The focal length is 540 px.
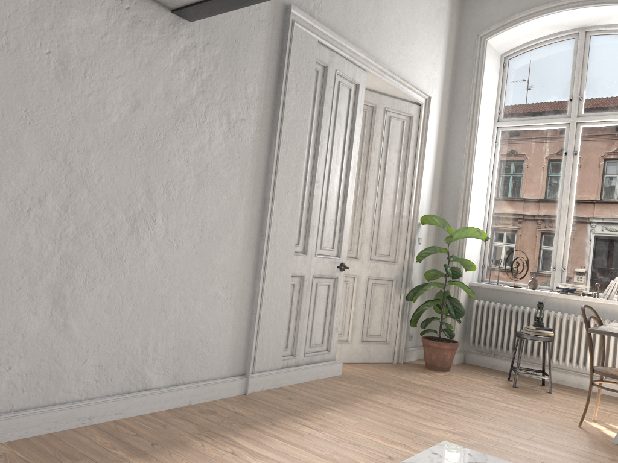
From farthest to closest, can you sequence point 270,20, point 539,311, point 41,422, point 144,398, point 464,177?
point 464,177, point 539,311, point 270,20, point 144,398, point 41,422

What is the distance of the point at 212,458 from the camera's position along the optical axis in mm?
2725

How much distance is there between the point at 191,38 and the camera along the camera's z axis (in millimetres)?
3378

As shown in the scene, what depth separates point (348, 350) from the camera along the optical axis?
17.9 feet

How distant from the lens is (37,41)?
2652 mm

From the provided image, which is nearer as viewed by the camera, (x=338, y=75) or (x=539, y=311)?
(x=338, y=75)

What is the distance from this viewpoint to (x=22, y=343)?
8.87 feet

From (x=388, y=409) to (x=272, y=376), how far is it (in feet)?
3.00

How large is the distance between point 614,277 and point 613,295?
11.2 inches

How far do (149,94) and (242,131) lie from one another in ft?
2.56

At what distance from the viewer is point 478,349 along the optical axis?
618 centimetres

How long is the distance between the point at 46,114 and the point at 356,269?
3.45 metres

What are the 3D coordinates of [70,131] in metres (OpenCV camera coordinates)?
(-1.26, -0.55, 2.82)

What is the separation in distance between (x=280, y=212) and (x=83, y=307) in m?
1.68

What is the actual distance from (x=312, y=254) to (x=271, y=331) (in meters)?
0.77

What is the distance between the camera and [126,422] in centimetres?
310

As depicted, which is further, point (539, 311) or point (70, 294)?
point (539, 311)

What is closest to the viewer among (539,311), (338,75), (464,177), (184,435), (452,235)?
(184,435)

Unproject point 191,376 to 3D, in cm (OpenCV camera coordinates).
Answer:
(-78, 94, 357)

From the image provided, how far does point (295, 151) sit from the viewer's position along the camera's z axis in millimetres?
4231

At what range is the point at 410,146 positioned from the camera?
5.76 meters

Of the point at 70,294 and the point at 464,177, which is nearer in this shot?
the point at 70,294

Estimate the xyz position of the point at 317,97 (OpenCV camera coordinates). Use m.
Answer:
(0.07, -1.15, 4.46)
